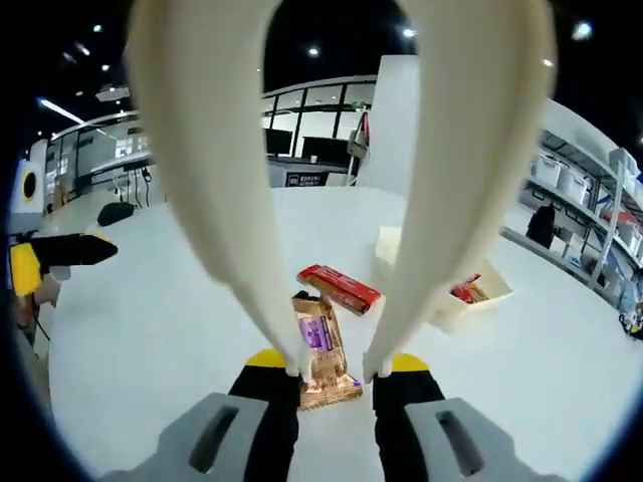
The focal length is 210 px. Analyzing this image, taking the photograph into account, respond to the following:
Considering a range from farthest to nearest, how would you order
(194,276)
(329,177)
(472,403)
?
1. (329,177)
2. (194,276)
3. (472,403)

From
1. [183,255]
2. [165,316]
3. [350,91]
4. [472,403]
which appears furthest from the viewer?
[350,91]

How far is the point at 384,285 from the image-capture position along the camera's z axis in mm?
237

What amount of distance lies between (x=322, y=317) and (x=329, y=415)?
0.067 meters

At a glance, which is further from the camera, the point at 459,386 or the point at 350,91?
the point at 350,91

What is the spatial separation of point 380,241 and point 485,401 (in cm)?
22.4

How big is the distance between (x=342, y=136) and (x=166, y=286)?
3648 millimetres

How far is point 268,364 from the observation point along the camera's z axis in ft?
0.262

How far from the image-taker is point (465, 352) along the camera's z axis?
0.150 meters

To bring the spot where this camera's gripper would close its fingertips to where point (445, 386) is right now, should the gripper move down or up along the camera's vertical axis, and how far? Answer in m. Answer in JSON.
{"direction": "down", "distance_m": 0.045}

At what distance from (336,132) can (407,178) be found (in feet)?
5.550

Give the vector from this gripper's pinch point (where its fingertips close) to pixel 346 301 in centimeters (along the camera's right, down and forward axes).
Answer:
(0.0, -1.2, 5.7)

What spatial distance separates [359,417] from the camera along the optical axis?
0.319 feet

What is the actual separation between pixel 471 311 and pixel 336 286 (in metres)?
0.169

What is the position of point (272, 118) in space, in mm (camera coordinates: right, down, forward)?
(-1338, -2945, 3844)

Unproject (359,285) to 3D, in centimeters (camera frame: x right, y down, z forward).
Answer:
(2.4, 3.1, 19.7)

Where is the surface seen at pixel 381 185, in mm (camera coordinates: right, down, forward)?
(595, -843, 2507)

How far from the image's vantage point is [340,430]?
88 millimetres

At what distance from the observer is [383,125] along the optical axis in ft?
7.283

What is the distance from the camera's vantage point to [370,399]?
11.0 cm

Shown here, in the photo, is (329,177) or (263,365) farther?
(329,177)

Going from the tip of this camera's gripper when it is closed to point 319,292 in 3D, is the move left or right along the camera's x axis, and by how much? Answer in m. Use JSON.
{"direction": "left", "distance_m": 0.025}

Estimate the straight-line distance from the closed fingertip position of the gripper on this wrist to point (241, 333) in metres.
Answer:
0.082

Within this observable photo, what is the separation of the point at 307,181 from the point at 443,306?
216.2cm

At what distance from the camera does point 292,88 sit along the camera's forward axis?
3.314 metres

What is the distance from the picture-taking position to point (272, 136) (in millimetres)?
2329

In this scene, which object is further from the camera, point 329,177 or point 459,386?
point 329,177
